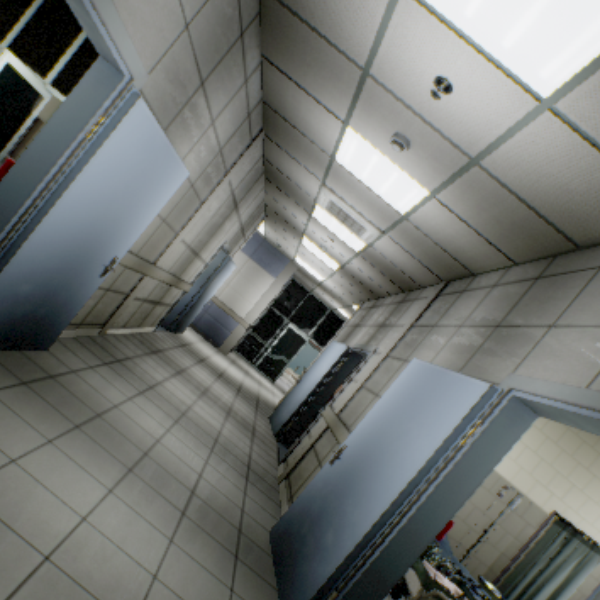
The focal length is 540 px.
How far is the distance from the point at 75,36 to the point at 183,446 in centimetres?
533

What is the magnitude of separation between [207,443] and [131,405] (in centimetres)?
117

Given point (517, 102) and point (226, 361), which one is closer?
point (517, 102)

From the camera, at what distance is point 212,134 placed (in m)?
5.39

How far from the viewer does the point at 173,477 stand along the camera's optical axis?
4293 mm

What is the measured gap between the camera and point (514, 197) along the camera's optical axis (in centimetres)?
410

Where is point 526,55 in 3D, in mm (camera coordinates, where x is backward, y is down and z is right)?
(-2868, -1190, 1098)

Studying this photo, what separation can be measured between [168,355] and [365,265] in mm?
3665

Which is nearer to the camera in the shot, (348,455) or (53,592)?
(53,592)

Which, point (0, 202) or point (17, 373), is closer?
point (0, 202)

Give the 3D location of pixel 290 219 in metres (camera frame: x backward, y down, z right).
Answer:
(-10.50, -1.50, -0.22)

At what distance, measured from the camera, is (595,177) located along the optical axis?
329 cm

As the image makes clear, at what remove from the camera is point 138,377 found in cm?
627

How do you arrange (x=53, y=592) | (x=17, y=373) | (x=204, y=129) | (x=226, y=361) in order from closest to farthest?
1. (x=53, y=592)
2. (x=17, y=373)
3. (x=204, y=129)
4. (x=226, y=361)

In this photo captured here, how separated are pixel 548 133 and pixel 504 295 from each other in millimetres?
1833

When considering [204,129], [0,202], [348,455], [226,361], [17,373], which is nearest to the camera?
[0,202]

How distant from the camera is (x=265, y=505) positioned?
5433 mm

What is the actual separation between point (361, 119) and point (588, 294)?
7.55ft

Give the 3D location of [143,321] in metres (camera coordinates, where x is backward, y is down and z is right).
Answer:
(-8.60, 0.36, -2.56)

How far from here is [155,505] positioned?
3576 mm

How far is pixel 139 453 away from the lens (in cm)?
421

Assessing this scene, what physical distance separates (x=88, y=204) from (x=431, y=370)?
9.30ft

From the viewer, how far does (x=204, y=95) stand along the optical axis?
454 cm
